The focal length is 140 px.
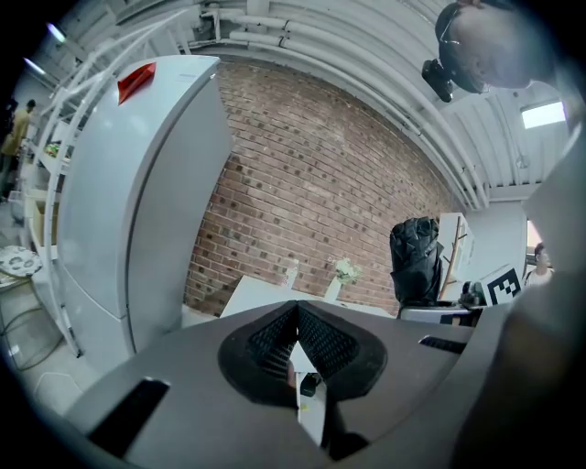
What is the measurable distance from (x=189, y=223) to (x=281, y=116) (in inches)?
36.11

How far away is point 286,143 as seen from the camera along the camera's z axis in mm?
830

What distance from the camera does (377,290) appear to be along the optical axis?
41.96 inches

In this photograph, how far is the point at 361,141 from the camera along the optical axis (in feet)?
3.104

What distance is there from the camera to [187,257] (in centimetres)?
65.7

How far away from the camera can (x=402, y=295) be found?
0.176 m

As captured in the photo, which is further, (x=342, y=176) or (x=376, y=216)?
(x=376, y=216)

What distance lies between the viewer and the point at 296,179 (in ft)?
2.823

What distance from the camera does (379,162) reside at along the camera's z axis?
3.256 feet

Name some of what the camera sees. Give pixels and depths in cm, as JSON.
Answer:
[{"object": "umbrella", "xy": [417, 260], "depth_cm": 16.0}]

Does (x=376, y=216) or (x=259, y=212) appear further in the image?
(x=376, y=216)

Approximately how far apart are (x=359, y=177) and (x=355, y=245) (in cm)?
51.7

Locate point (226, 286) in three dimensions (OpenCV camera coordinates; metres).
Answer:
(-0.440, 0.334, 0.813)

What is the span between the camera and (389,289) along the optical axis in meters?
1.099

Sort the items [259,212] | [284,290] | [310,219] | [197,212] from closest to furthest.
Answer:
1. [197,212]
2. [284,290]
3. [259,212]
4. [310,219]

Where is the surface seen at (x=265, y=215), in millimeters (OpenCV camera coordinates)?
(-183, -116, 837)

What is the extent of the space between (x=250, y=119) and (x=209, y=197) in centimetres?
61.0
